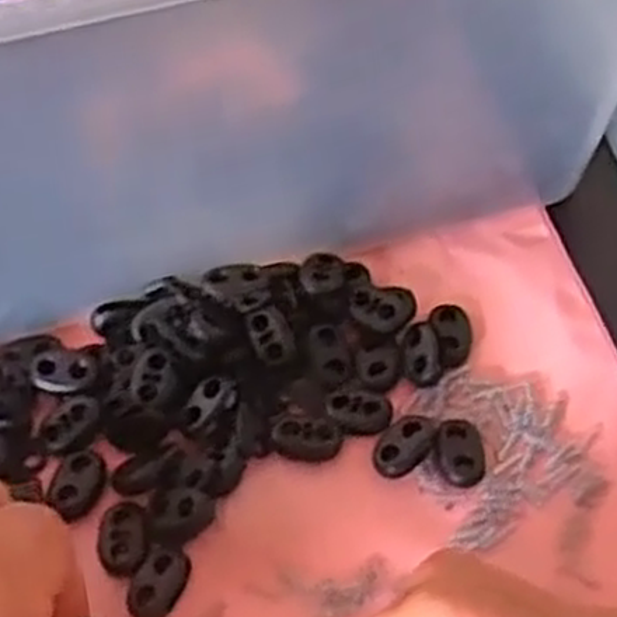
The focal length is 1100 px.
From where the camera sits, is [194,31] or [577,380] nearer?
[577,380]

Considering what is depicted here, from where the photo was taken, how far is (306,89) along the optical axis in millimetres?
394

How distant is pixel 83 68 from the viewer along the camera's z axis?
1.293 feet

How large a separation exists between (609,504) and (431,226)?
10.9cm

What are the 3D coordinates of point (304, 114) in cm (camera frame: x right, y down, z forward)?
(-0.1, -6.8, 39.2)

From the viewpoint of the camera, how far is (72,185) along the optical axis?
38.3cm

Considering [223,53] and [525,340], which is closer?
[525,340]

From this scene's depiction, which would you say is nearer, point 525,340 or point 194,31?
point 525,340

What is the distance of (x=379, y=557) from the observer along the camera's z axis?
0.320 m

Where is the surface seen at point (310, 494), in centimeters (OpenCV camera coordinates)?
(0.1, 5.6, 33.1)

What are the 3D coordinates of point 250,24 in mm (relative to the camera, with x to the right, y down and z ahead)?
(-21, -102, 404)

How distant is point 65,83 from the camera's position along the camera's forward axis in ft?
1.286

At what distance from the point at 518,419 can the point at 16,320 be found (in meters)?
0.162

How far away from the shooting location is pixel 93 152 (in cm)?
38.9

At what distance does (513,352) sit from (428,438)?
0.044 metres

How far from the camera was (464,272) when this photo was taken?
369mm

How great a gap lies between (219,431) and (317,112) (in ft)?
0.401

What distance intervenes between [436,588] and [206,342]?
12.8cm

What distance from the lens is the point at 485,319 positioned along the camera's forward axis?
361mm

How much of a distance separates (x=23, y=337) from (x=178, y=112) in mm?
96

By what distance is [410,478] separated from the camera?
0.332 m
